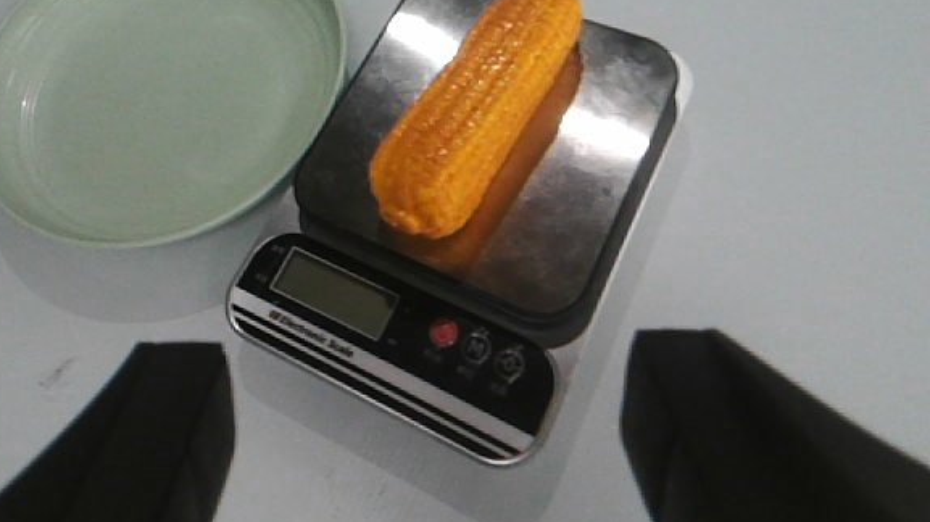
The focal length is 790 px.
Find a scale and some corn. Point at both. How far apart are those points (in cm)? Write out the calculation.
Scale: pixel (458, 332), depth ≈ 32.4 cm
Corn: pixel (440, 155), depth ≈ 30.1 cm
Offset in the image plane ≈ 7.2 cm
Depth offset = 32.4 - 30.1 = 2.3 cm
Distance = sqrt(offset in the image plane^2 + depth offset^2) = sqrt(7.2^2 + 2.3^2) = 7.6 cm
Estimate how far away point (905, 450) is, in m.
0.304
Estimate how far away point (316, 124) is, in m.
0.372
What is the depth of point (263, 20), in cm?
43.1
